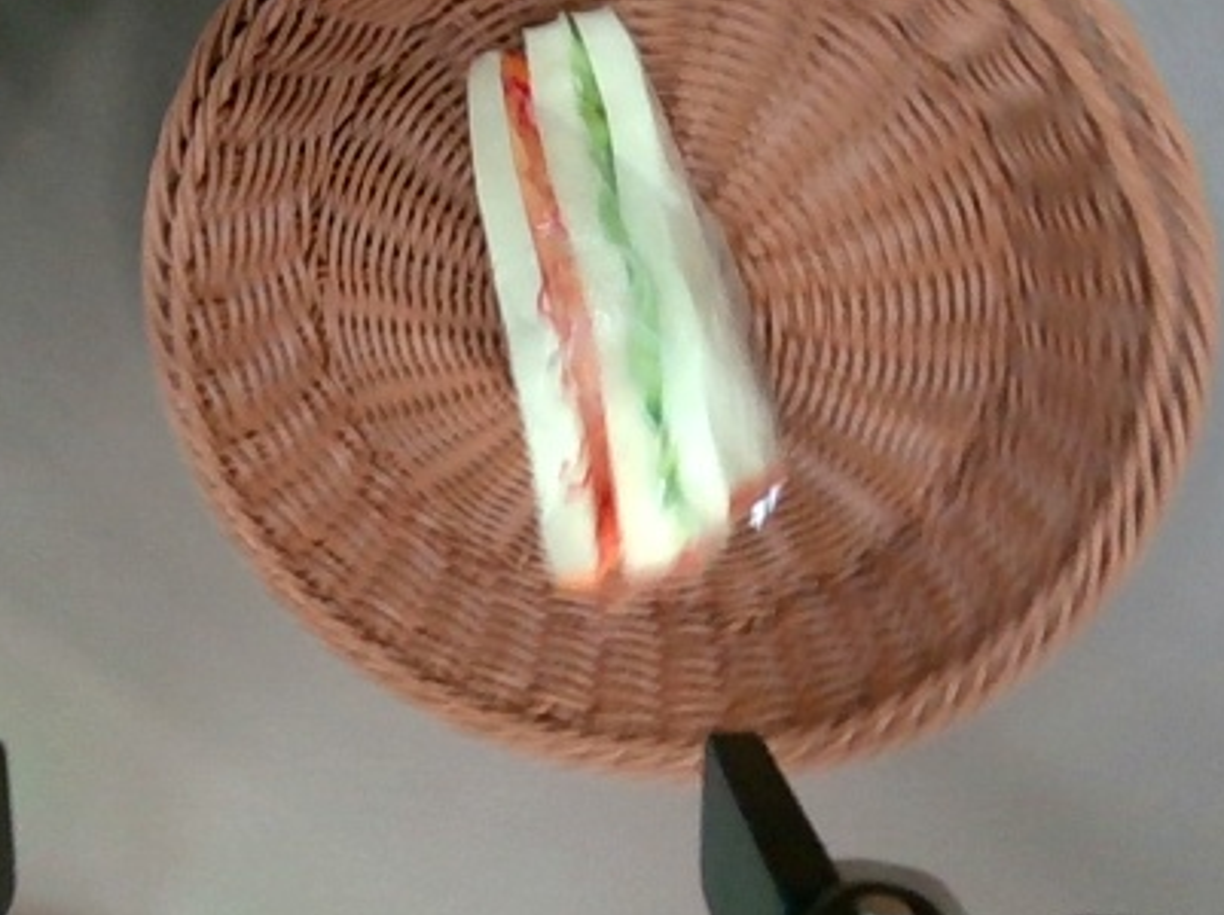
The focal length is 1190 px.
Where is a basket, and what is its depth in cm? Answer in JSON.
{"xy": [1002, 7], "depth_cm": 29.3}
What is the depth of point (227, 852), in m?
0.516
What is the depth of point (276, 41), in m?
0.325
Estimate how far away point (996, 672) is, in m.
0.345
